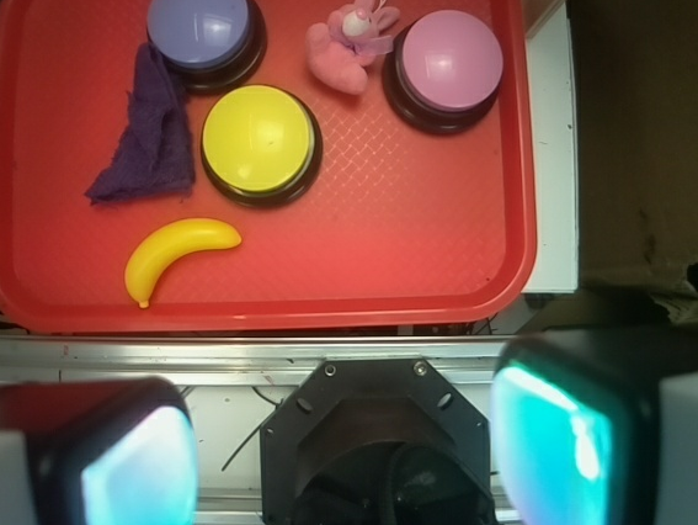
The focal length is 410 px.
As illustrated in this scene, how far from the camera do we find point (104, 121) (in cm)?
29.3

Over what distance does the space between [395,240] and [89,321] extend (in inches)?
8.97

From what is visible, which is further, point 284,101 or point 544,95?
point 544,95

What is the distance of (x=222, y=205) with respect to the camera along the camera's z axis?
29.6 centimetres

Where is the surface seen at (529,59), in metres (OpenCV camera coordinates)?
(0.142, -0.159, 0.309)

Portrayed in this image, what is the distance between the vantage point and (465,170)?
305mm

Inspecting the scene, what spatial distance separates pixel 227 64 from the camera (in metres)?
0.273

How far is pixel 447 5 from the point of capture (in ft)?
1.014

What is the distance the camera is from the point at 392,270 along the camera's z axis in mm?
300

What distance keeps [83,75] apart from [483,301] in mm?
348

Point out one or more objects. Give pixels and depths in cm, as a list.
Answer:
- red tray (403, 252): 30.1 cm
- dark blue cloth (144, 134): 26.6 cm
- pink-topped button (445, 67): 27.2 cm
- pink plush toy (349, 43): 27.8 cm
- blue-topped button (201, 24): 26.2 cm
- yellow button (260, 144): 26.2 cm

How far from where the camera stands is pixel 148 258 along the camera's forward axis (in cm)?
27.2

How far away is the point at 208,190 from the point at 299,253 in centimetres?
8.1

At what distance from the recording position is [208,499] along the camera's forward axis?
28.7cm

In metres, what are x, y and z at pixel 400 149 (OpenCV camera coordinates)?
(0.039, -0.084, 0.303)

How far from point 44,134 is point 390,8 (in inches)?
11.02
